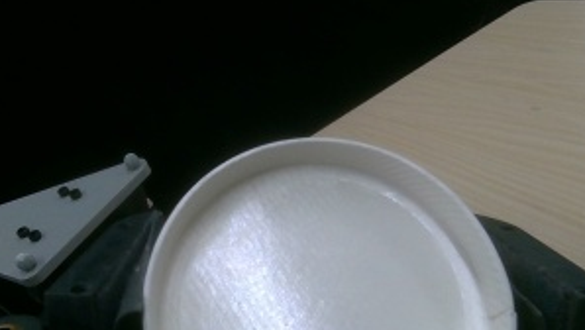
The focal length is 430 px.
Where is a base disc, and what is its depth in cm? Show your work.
Pixel: (328, 297)
Edge pixels: (144, 290), (509, 290)
Apparent size = 509 - 144 = 365 px
Physical size ≈ 6.3 cm
Distance = focal length * physical size / apparent size = 430 * 6.3 / 365 = 7.4 cm
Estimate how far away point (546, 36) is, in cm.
47.3
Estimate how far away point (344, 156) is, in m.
0.088
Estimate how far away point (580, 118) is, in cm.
35.0
